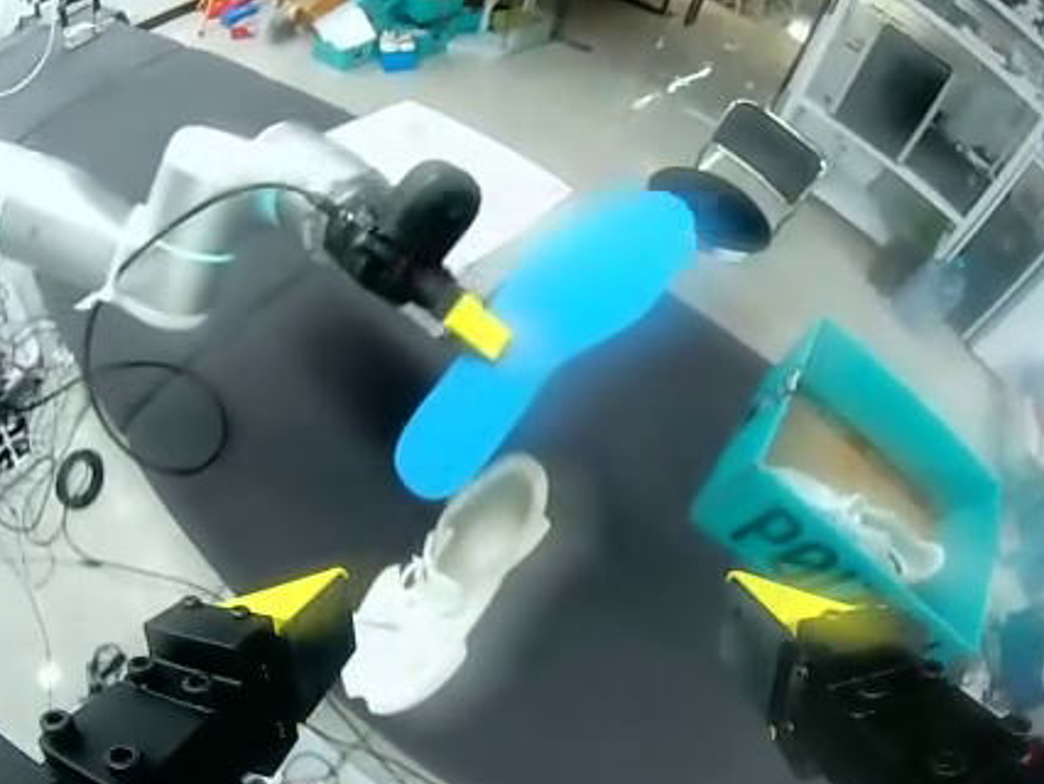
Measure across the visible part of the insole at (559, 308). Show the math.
True size ≈ 25.8 cm
Opposite edges: (395, 466), (675, 198)
Size in the image = √((675 - 395)² + (466 - 198)²) = 388 px
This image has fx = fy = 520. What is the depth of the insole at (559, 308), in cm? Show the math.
Depth = focal length · true size / size in the image = 520 · 25.8 / 388 = 34.6 cm
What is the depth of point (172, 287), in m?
0.357
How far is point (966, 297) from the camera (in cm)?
216.5
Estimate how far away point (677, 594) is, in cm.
54.2
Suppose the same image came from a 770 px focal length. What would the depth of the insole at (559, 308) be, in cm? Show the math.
Depth = focal length · true size / size in the image = 770 · 25.8 / 388 = 51.2 cm
